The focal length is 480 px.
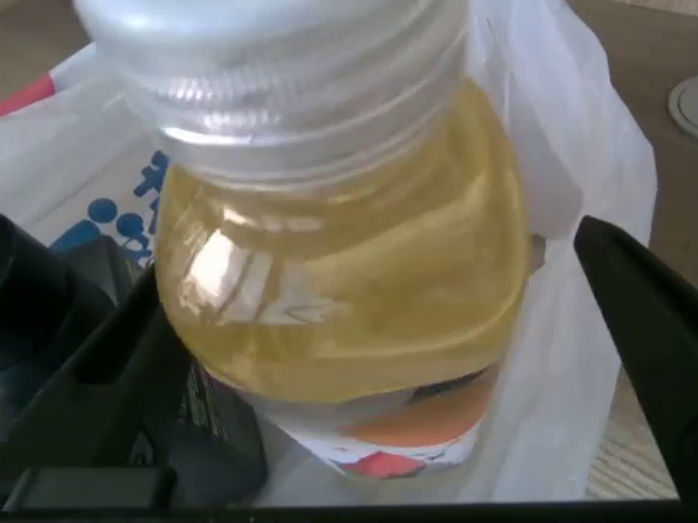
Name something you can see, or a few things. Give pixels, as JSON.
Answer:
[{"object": "yellow bottle", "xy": [343, 276]}]

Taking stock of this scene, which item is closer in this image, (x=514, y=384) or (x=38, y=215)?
(x=38, y=215)

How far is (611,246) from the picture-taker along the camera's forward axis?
10.2 cm

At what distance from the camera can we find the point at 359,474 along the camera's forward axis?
0.555 feet

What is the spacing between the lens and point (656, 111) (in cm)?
28.8

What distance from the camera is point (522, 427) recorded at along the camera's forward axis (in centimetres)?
15.2

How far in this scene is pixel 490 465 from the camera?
150 millimetres

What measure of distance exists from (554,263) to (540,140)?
54 millimetres

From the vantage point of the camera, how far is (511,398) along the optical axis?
0.537ft

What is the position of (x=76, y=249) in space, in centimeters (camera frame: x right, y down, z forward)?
(-8.1, -0.4, 14.1)

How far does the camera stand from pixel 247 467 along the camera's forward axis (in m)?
0.169

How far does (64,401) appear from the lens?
0.240 feet

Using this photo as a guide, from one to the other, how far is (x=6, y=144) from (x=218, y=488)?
0.128m

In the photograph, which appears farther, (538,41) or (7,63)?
(7,63)

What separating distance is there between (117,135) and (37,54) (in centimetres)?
40.2

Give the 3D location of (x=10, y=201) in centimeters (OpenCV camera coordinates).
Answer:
(-9.0, -1.6, 12.6)

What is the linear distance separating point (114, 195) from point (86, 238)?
0.061 feet
